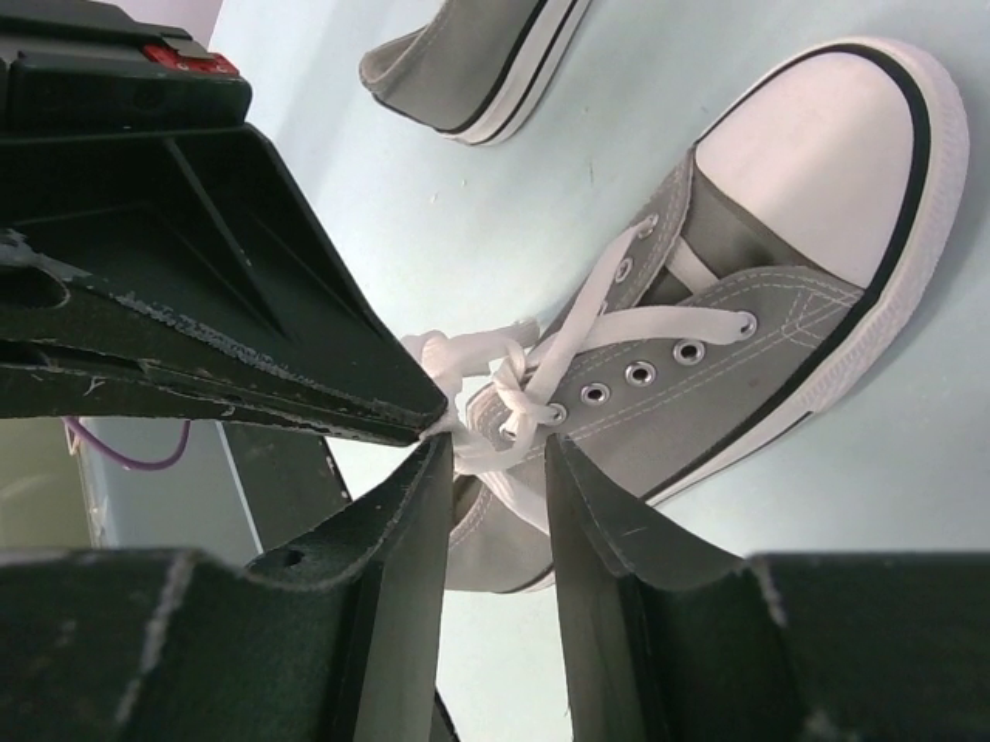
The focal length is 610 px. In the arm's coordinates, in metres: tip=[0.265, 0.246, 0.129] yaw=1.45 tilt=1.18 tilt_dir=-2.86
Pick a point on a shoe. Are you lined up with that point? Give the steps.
Shoe: at (778, 258)
Going straight down, the gripper lands at: (657, 444)
Offset right in the picture ≈ 0.046 m
Offset up in the picture ≈ 0.053 m
Picture right, in the arm's axes = (cos(yaw), sin(yaw)) = (cos(1.45), sin(1.45)) = (0.121, 0.993)
Picture up, in the arm's axes = (-sin(yaw), cos(yaw)) = (-0.993, 0.121)
Move = offset right × picture right + offset up × picture up = 0.046 × (0.121, 0.993) + 0.053 × (-0.993, 0.121) = (-0.047, 0.052) m
Target = tip + move = (0.265, 0.246) + (-0.047, 0.052) = (0.218, 0.298) m
Length of the move = √((-0.047)² + 0.052²) = 0.070 m
Lined up (within 0.02 m)? 0.070 ≥ 0.02, so no
